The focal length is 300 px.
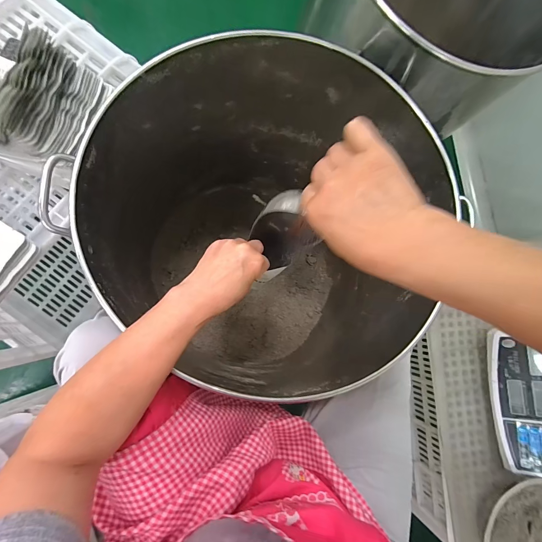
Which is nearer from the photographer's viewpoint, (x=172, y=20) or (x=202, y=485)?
(x=202, y=485)

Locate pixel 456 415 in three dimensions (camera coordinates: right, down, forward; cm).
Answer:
(37.0, 29.4, 59.8)

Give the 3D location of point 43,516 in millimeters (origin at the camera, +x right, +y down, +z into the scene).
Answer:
(-170, 183, 200)

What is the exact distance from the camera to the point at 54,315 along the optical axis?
0.78m

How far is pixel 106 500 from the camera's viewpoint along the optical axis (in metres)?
0.35

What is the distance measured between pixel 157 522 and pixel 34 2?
32.30 inches

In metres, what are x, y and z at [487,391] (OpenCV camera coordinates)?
(0.434, 0.246, 0.606)

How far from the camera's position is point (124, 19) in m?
1.04

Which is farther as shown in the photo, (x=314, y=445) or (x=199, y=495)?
(x=314, y=445)

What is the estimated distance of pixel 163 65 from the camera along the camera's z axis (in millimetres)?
406

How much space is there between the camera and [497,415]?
585mm

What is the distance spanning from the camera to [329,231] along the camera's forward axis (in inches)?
9.70

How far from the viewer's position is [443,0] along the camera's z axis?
2.457ft

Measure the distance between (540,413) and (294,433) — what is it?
464 mm

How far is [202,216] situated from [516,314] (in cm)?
85.2

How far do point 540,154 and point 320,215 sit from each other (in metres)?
1.04

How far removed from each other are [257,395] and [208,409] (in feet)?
0.33

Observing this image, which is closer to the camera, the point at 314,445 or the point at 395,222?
the point at 395,222

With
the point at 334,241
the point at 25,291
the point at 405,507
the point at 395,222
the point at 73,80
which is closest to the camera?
the point at 395,222

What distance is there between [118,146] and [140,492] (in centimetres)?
45.3

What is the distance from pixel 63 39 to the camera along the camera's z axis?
1.668 feet

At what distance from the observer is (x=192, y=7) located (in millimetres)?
1129

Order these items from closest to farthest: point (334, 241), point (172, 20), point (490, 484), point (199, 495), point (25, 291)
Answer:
1. point (334, 241)
2. point (199, 495)
3. point (490, 484)
4. point (25, 291)
5. point (172, 20)
